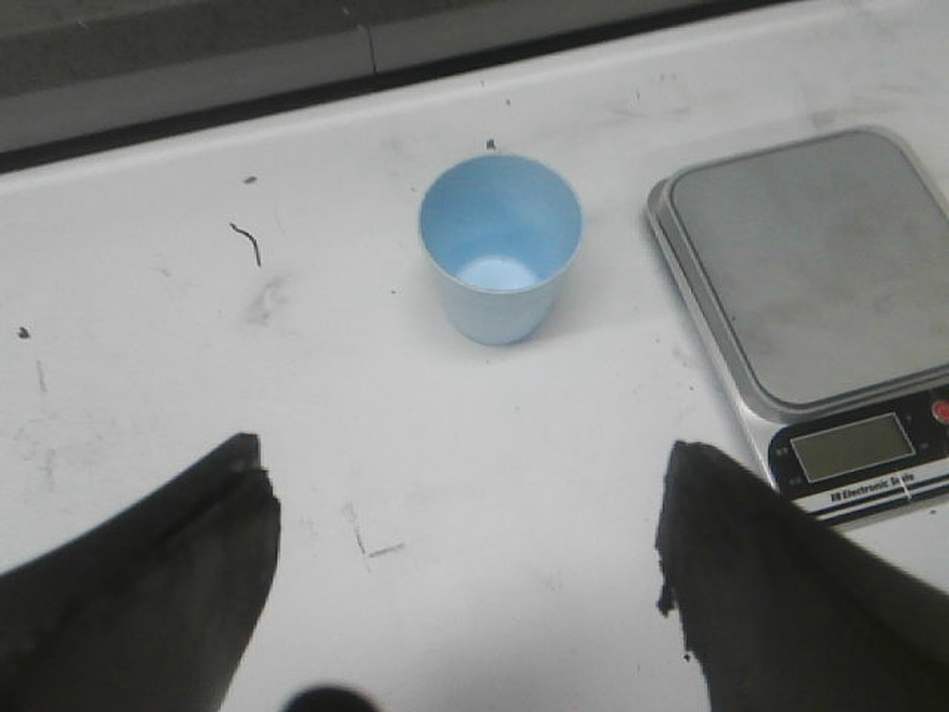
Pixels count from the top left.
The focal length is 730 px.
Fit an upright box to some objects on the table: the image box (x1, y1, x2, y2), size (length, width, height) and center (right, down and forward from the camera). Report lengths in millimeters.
light blue cup: [420, 154, 583, 344]; [78, 73, 78]; [14, -48, 364] mm

